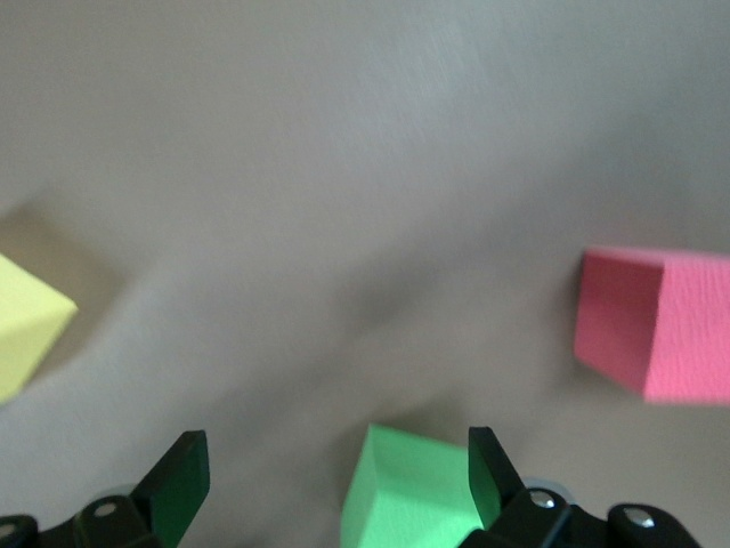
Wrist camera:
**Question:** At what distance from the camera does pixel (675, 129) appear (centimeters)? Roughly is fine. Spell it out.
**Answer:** twenty-three centimetres

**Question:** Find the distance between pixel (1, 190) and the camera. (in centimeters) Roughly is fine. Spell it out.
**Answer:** twenty-two centimetres

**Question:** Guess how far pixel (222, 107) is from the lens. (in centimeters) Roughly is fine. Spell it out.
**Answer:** twenty-two centimetres

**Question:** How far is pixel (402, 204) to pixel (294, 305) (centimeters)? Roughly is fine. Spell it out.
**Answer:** eight centimetres

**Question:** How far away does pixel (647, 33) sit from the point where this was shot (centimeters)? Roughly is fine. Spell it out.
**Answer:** twenty-two centimetres

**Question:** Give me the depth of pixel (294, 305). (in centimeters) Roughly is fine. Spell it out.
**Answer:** twenty-four centimetres

